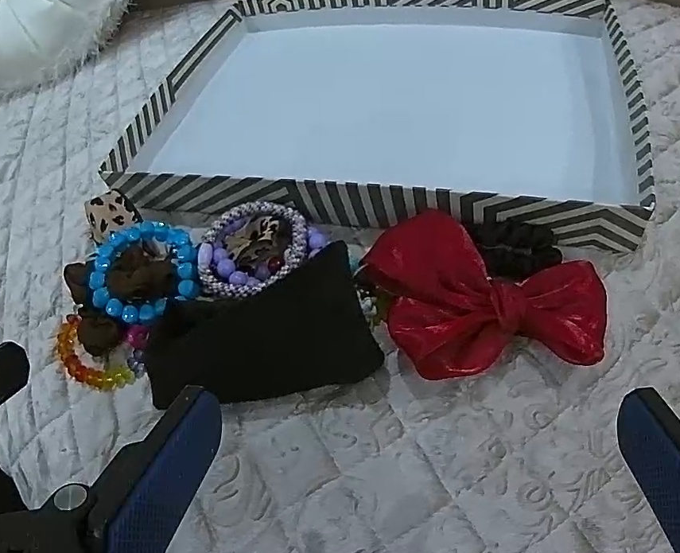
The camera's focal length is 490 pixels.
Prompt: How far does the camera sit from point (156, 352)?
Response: 21.2 cm

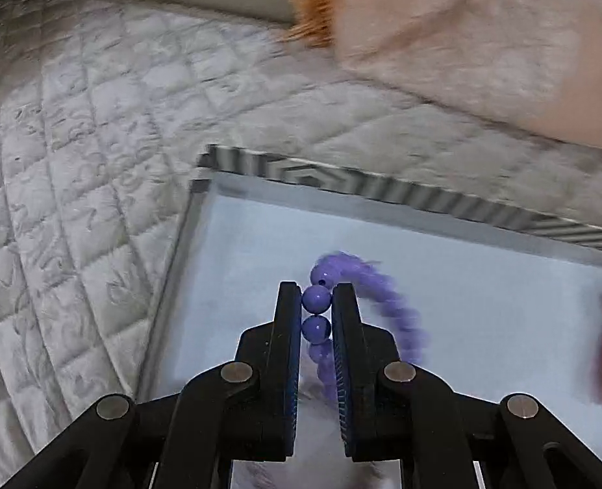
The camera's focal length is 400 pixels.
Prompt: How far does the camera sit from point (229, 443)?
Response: 6.9 cm

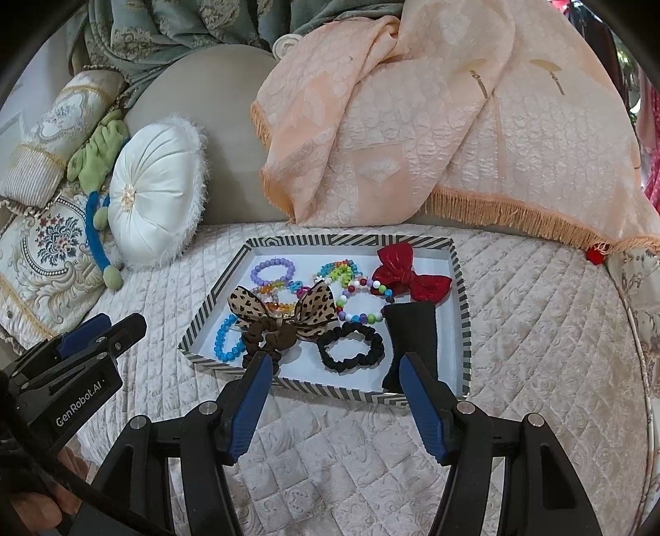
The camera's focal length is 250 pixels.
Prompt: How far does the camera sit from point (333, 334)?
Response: 28.1 cm

